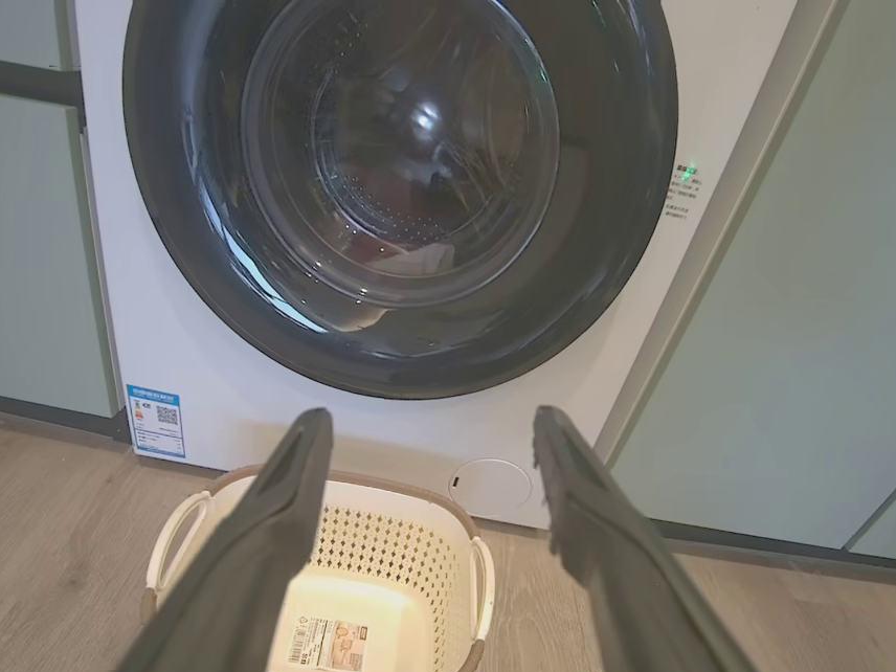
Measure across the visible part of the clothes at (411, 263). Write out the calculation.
True size: about 8.4 cm
Opposite edges: (378, 271), (453, 254)
Size in the image = sqrt((453 - 378)^2 + (271 - 254)^2) = 77 px
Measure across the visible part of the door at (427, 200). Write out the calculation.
True size: about 48.5 cm
Opposite edges: (144, 200), (664, 200)
Size in the image = 664 - 144 = 520 px
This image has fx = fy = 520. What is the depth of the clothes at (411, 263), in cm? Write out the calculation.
Depth = focal length * true size / size in the image = 520 * 8.4 / 77 = 56.7 cm
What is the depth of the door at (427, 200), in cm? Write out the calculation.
Depth = focal length * true size / size in the image = 520 * 48.5 / 520 = 48.5 cm
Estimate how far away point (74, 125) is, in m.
0.49
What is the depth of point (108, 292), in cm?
58.9
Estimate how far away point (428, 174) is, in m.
0.52
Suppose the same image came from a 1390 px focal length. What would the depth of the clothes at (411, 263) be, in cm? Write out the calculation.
Depth = focal length * true size / size in the image = 1390 * 8.4 / 77 = 151.6 cm
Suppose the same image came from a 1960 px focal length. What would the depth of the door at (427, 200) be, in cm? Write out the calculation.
Depth = focal length * true size / size in the image = 1960 * 48.5 / 520 = 182.8 cm
